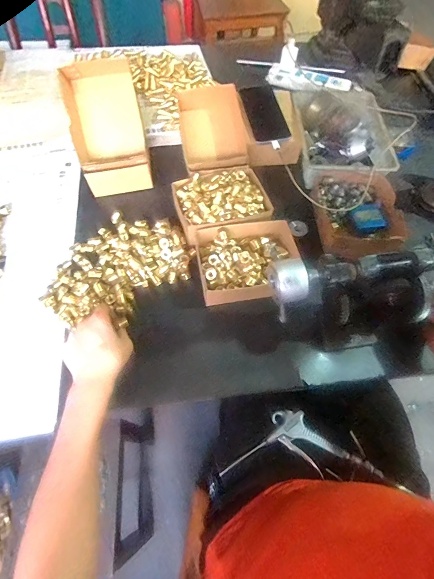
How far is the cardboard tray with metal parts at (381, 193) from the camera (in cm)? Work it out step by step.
Endpoints: (314, 215), (403, 215)
Actual span: about 16.2 cm
Apparent span = 403 - 314 = 89 px
Focal length: about 310 px
Distance from the camera = focal length * actual span / apparent span = 310 * 16.2 / 89 = 56.4 cm
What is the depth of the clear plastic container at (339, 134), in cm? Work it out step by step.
Endpoints: (292, 92), (311, 188)
Actual span: about 20.7 cm
Apparent span = sqrt((311 - 292)^2 + (188 - 92)^2) = 98 px
Distance from the camera = focal length * actual span / apparent span = 310 * 20.7 / 98 = 65.5 cm
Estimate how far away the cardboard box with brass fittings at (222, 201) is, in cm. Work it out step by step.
Endpoints: (178, 216), (262, 186)
Actual span: about 16.0 cm
Apparent span = sqrt((262 - 178)^2 + (216 - 186)^2) = 89 px
Distance from the camera = focal length * actual span / apparent span = 310 * 16.0 / 89 = 55.7 cm
